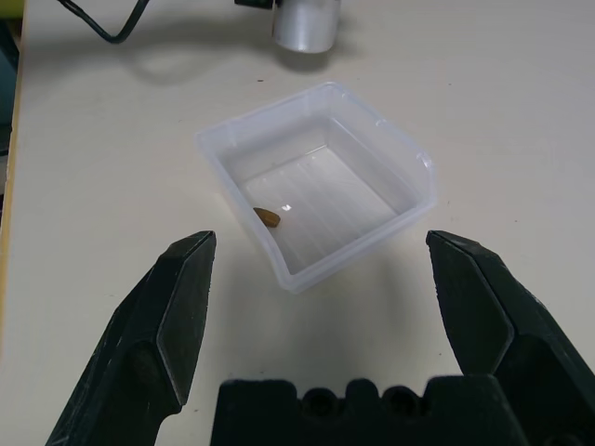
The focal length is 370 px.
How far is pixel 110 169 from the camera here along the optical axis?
242 millimetres

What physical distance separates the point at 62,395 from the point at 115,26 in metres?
0.344

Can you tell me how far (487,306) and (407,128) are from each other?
0.658 feet

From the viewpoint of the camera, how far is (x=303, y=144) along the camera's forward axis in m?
0.250

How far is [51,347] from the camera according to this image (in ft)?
0.550

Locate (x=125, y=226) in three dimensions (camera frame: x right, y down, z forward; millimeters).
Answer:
(-97, 2, 213)

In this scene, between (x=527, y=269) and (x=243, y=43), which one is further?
(x=243, y=43)

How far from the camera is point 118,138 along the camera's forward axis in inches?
10.31

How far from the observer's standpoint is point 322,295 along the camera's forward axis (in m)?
0.192

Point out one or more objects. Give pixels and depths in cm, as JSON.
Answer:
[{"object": "box", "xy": [321, 181], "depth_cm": 23.4}]

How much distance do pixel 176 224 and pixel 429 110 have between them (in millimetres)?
206

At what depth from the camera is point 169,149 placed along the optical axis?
25.6 centimetres

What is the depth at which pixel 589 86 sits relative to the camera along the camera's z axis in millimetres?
297

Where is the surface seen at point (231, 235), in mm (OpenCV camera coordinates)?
(-35, 8, 216)

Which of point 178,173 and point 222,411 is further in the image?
point 178,173

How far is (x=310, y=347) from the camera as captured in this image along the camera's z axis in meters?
0.175

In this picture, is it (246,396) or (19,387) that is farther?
(19,387)

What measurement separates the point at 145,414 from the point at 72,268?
14.6cm
